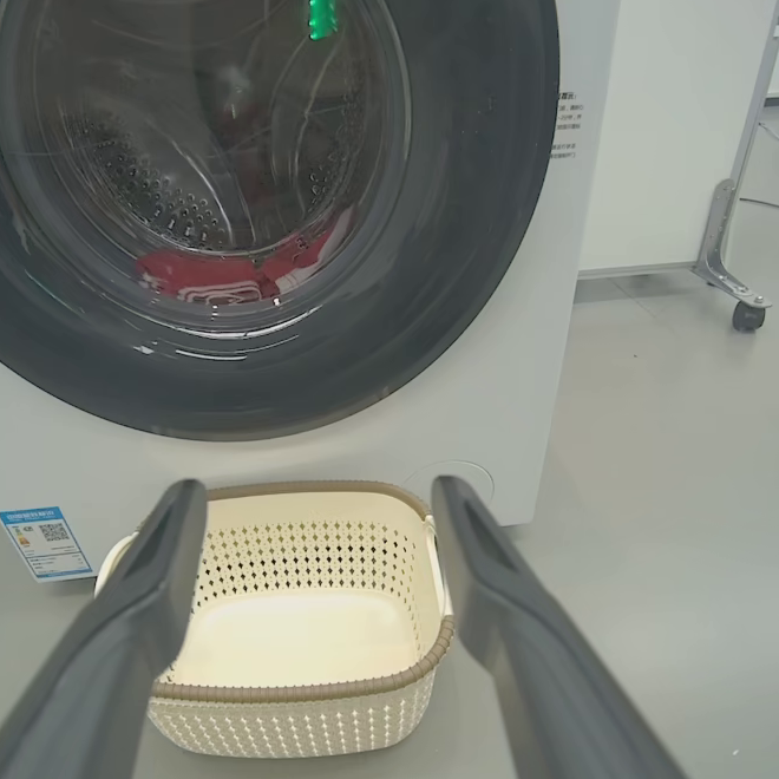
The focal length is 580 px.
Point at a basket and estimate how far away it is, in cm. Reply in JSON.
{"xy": [263, 704], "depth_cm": 39.7}
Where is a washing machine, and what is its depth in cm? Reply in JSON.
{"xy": [205, 194], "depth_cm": 50.5}
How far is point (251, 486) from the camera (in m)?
0.595
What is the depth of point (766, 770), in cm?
46.1
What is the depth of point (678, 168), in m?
1.029
